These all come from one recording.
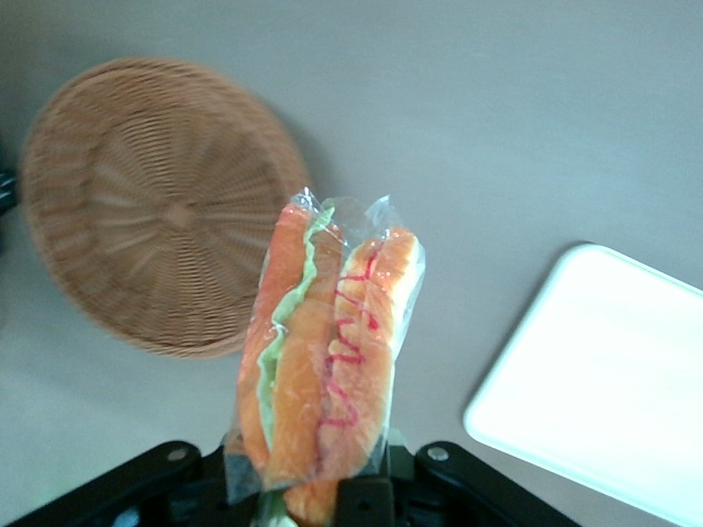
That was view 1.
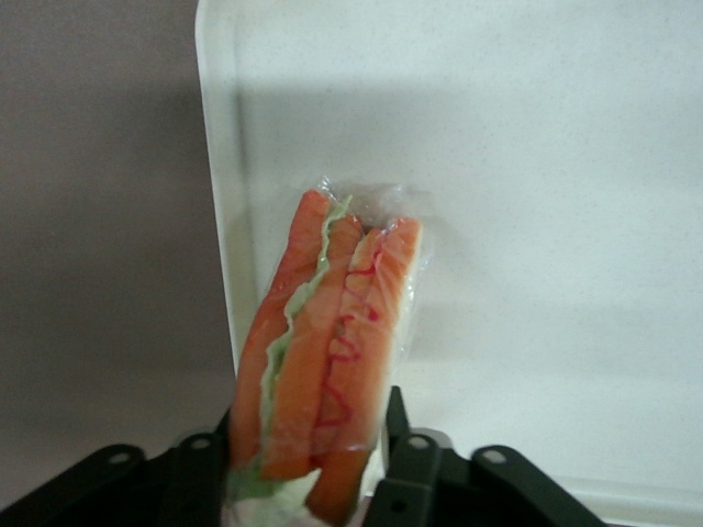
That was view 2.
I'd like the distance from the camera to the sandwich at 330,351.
13.0 cm
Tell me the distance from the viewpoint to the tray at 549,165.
16.9 cm
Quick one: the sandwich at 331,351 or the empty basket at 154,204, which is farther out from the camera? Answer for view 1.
the empty basket
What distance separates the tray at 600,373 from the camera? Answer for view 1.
47.6 cm
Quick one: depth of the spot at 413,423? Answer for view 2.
23.3 cm
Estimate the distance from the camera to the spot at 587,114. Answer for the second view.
16.0 cm
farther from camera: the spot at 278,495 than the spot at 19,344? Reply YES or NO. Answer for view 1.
NO
